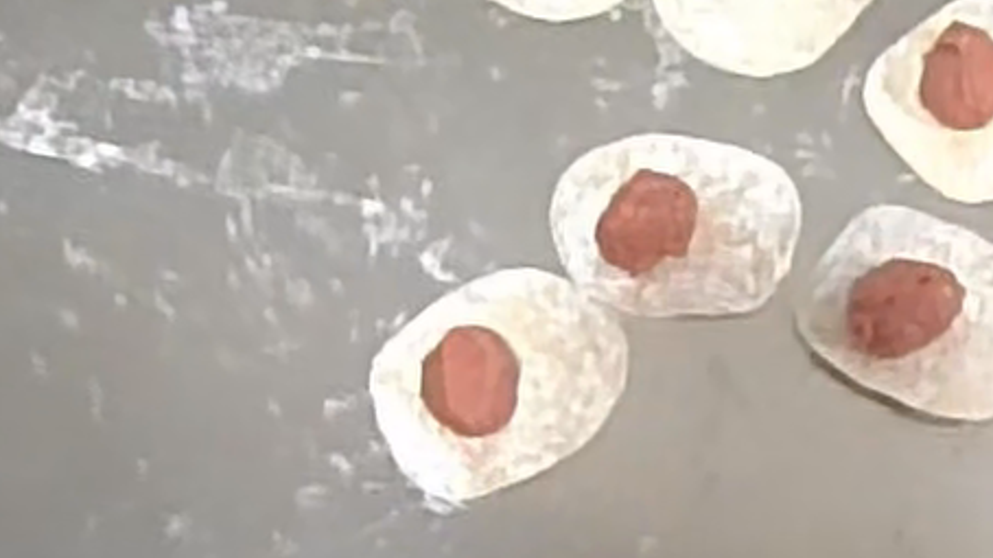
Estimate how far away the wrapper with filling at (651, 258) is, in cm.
56.9
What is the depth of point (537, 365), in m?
0.533
